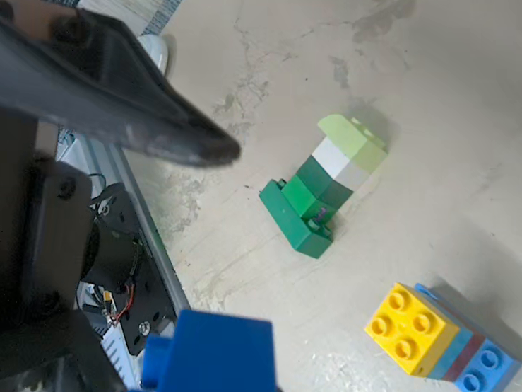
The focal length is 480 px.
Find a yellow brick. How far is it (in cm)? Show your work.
Pixel: (413, 332)
Opposite edges: (390, 356), (429, 306)
Apparent size = sqrt((429 - 390)**2 + (356 - 306)**2) = 63 px
Real size ~ 3.1 cm
Depth = focal length * real size / apparent size = 480 * 3.1 / 63 = 23.6 cm
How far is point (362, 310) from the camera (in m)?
0.35
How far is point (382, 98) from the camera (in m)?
0.39
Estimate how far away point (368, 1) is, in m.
0.44
